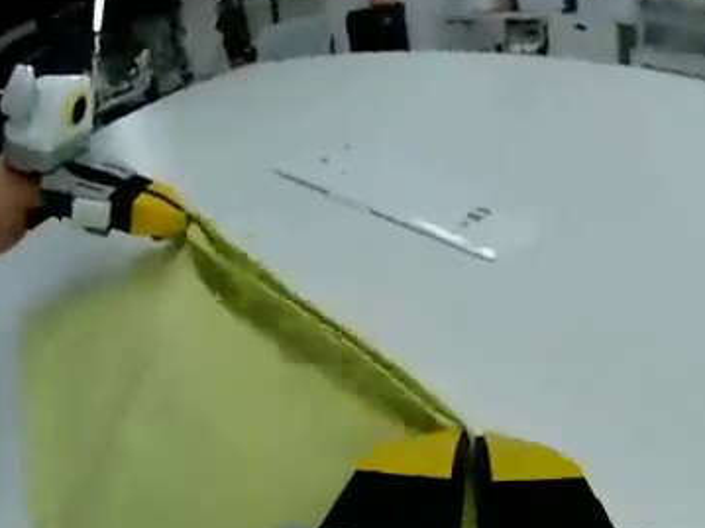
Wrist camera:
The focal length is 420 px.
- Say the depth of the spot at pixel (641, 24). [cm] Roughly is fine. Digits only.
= 132
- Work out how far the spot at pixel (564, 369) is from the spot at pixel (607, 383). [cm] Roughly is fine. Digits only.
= 2
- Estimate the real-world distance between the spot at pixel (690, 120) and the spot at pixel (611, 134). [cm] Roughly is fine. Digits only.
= 13
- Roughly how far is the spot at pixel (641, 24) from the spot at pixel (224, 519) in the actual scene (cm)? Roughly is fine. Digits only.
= 213
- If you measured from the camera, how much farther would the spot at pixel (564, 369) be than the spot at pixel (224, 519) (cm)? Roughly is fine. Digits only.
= 3
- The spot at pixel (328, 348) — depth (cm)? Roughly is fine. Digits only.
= 18
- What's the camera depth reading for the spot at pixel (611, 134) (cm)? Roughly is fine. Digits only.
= 33
